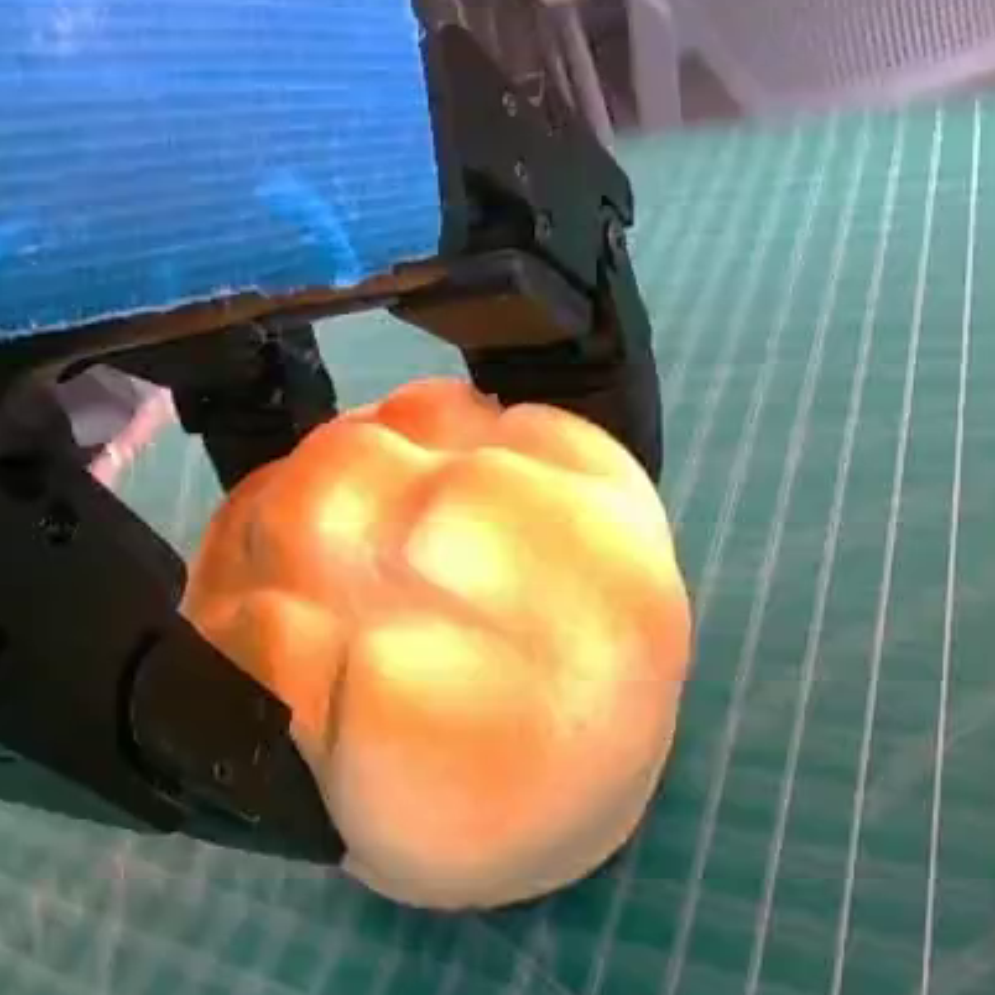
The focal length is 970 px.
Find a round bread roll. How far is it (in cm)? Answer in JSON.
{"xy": [446, 577], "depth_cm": 11.7}
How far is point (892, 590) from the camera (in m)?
0.16
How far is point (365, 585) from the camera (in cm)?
11.9
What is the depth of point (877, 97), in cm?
83.5
